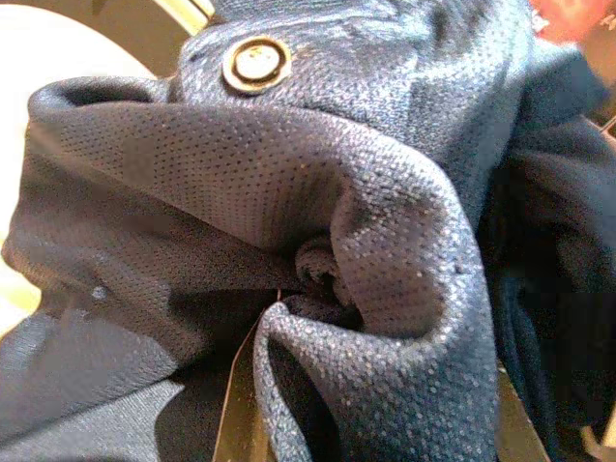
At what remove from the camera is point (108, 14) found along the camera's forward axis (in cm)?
26.1

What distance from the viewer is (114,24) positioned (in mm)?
264

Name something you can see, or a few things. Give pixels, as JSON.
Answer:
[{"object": "orange-red garment", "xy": [584, 14]}, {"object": "navy cloth", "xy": [318, 221]}]

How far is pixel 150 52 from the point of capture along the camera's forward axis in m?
0.272

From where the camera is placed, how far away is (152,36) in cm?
26.7

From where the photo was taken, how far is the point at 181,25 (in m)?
0.264

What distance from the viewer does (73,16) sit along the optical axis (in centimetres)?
26.1
